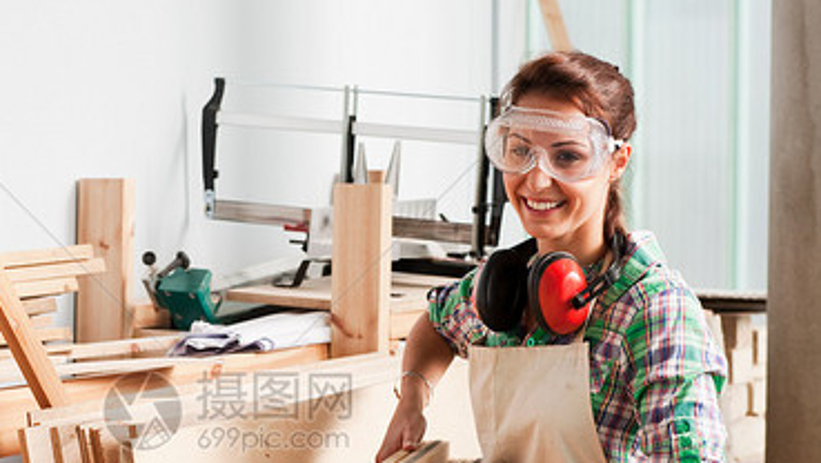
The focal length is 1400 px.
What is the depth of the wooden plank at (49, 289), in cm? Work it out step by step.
Endpoints: (11, 286), (79, 283)
True size ≈ 15.8 cm
Size in the image = √((79 − 11)² + (286 − 283)²) = 68 px
Depth = focal length × true size / size in the image = 1400 × 15.8 / 68 = 325.3 cm
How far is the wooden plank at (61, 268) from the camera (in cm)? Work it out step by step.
Endpoints: (7, 273), (105, 267)
True size ≈ 23.5 cm
Size in the image = √((105 − 7)² + (273 − 267)²) = 98 px
Depth = focal length × true size / size in the image = 1400 × 23.5 / 98 = 335.7 cm
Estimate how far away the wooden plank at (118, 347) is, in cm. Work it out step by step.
Endpoints: (69, 353), (179, 339)
True size ≈ 25.0 cm
Size in the image = √((179 − 69)² + (353 − 339)²) = 111 px
Depth = focal length × true size / size in the image = 1400 × 25.0 / 111 = 315.3 cm
